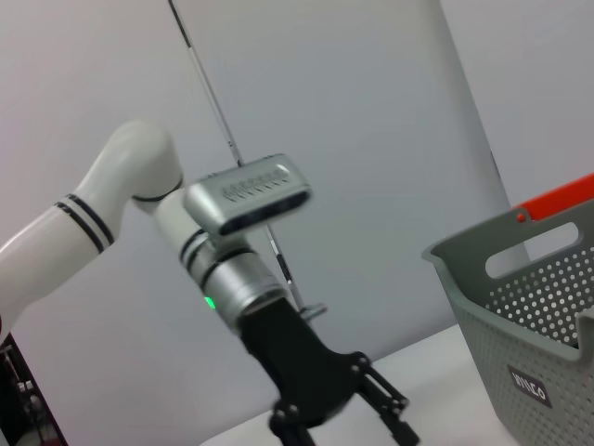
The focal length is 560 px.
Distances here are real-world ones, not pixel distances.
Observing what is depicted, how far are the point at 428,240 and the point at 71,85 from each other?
0.56m

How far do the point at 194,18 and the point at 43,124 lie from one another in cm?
25.1

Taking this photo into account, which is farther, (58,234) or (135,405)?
(135,405)

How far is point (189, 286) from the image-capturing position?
0.82 metres

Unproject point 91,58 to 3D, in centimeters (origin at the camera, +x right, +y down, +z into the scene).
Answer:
(-28.5, -22.5, 76.5)

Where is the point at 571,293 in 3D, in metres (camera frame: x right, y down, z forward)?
(0.293, 0.074, 0.619)

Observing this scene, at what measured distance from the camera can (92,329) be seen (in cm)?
81.3

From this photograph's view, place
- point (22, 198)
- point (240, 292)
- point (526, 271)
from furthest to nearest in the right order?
1. point (22, 198)
2. point (526, 271)
3. point (240, 292)

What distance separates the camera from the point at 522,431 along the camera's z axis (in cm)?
50.6

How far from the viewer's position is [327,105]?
2.697 feet

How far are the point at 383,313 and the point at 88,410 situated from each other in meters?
0.46

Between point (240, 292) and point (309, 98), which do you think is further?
point (309, 98)

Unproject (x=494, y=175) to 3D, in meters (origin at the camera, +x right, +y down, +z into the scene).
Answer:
(0.298, -0.078, 0.880)

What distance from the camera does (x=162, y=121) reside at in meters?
0.79

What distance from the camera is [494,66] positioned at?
2.558 ft

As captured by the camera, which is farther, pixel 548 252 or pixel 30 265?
pixel 548 252

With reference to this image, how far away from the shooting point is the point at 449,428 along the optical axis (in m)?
0.60

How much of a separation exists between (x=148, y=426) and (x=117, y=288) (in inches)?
8.21

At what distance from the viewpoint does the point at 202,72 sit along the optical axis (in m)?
0.79

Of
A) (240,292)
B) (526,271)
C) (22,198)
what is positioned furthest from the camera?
(22,198)

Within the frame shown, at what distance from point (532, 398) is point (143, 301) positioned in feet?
1.82

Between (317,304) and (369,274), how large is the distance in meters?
0.09

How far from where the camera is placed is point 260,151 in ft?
2.67
